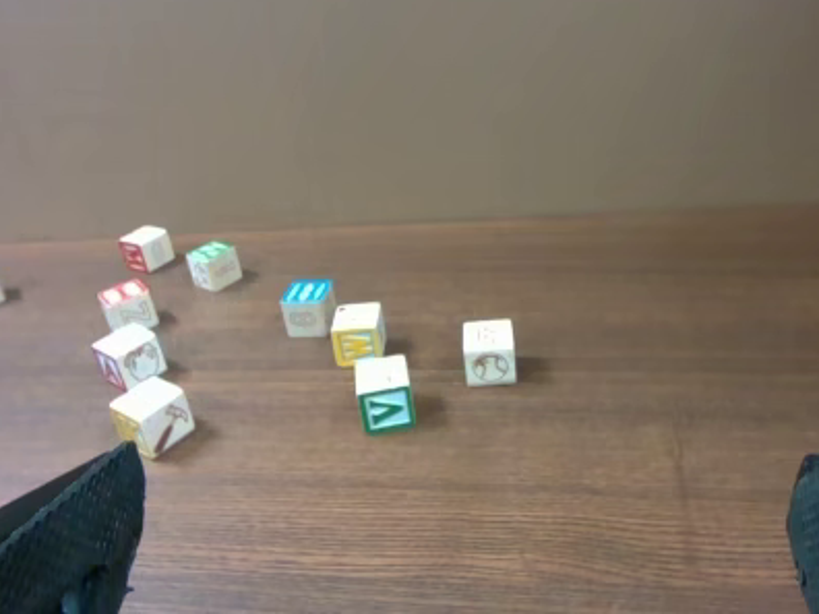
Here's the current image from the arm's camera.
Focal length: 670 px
If a plate must go to the left of both the green-faced cube at pixel 383,393 and the small wooden cube at pixel 149,410 in the image, which one must it go beside, the green-faced cube at pixel 383,393 or the small wooden cube at pixel 149,410?
the small wooden cube

Seen by the camera, which item is not farther left, the green-faced cube at pixel 383,393 or the small wooden cube at pixel 149,410?
the green-faced cube

